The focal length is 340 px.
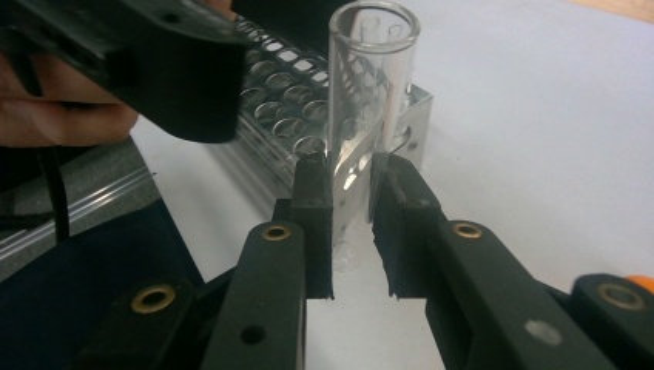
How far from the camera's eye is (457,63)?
34.8cm

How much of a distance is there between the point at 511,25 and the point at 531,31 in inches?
0.92

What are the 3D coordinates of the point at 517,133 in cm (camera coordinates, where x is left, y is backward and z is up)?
(-16.1, -27.9, 4.4)

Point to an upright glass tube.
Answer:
(363, 116)

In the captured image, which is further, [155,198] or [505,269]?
[155,198]

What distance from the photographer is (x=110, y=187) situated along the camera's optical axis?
1.181m

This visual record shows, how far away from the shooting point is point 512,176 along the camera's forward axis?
0.253 metres

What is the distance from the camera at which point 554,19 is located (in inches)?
14.86

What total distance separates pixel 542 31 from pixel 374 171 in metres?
0.398

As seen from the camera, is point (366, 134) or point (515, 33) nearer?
point (366, 134)

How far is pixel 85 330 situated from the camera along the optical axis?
261 millimetres

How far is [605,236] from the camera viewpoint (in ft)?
0.706

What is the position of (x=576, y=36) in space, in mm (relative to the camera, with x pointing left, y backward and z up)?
(-265, -352, 159)

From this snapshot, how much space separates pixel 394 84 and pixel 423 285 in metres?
0.049

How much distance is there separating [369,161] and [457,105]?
0.865ft

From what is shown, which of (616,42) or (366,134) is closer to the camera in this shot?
(366,134)

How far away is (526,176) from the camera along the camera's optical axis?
252 millimetres

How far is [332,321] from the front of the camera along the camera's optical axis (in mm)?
204
